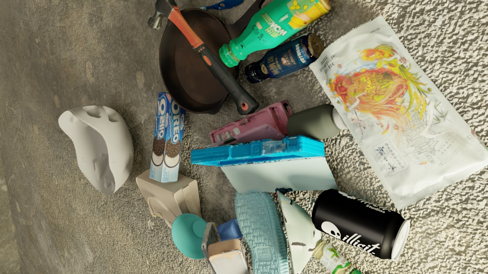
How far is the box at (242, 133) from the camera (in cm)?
73.1
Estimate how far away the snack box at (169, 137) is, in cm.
89.3
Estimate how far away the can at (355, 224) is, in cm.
60.2
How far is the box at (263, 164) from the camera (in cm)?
67.3
